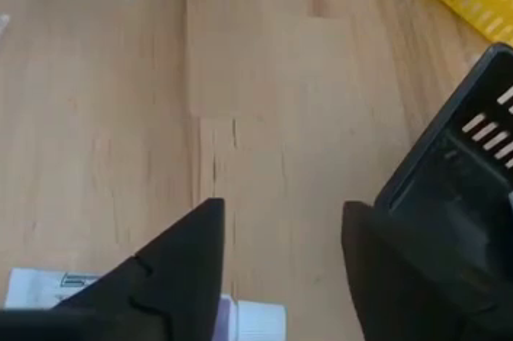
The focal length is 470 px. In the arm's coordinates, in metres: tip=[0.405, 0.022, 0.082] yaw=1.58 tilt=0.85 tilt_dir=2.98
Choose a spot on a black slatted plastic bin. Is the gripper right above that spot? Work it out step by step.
Black slatted plastic bin: at (512, 135)
Where the gripper would land: (230, 286)
Gap right in the image ≈ 0.132 m
Gap up in the image ≈ 0.071 m
Image right, in the arm's axes = (cos(yaw), sin(yaw)) = (cos(1.58), sin(1.58)) = (-0.009, 1.000)
Image up, in the arm's axes = (-sin(yaw), cos(yaw)) = (-1.000, -0.009)
Move = gap right × image right + gap up × image up = 0.132 × (-0.009, 1.000) + 0.071 × (-1.000, -0.009) = (-0.072, 0.131) m
New position = tip + move = (0.405, 0.022) + (-0.072, 0.131) = (0.333, 0.153) m
Distance to move = √((-0.072)² + 0.131²) = 0.149 m
Lined up (within 0.02 m)? 0.149 ≥ 0.02, so no
